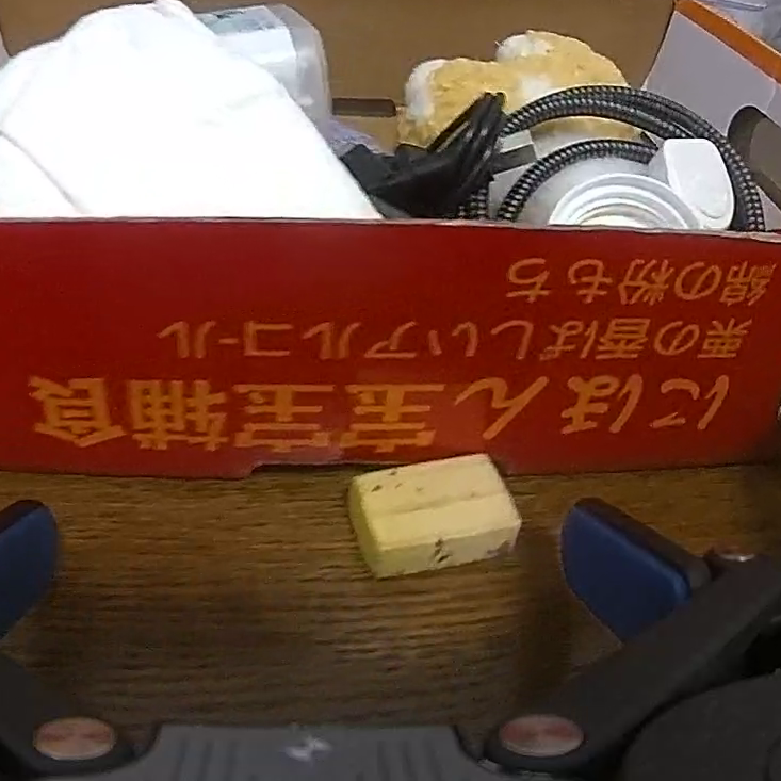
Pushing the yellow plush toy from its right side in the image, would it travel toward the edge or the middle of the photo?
the middle

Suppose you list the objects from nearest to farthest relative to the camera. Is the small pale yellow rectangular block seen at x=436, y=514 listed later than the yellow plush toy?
no

